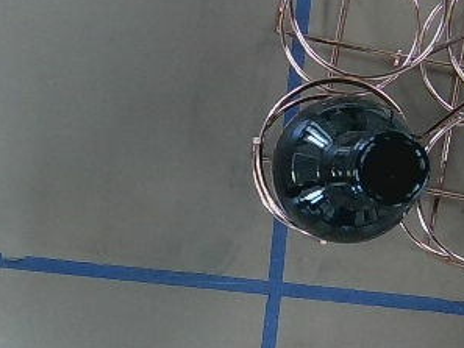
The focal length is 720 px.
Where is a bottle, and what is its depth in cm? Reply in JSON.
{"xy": [350, 167], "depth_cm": 25.2}
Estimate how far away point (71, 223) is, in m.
0.500
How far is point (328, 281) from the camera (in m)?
0.499
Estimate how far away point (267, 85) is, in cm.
50.2
